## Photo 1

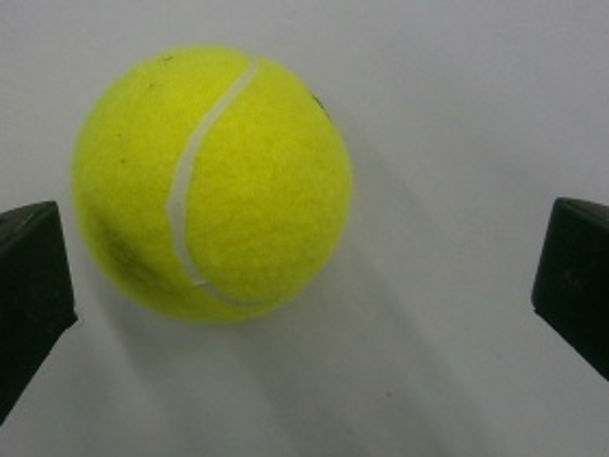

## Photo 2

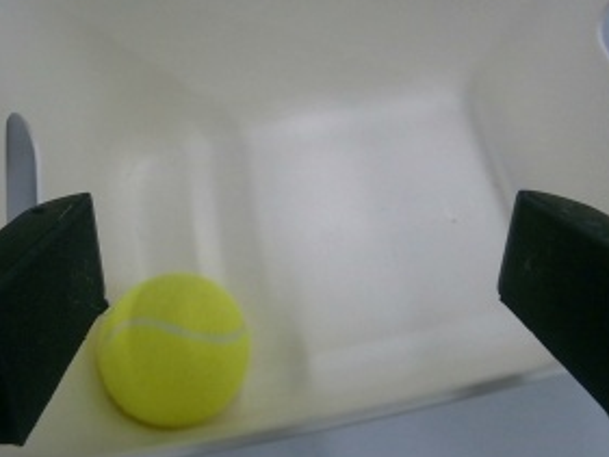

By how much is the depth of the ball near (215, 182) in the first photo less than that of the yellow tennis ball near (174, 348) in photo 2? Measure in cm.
11.9 cm
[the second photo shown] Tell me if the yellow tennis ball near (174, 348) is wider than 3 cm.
yep
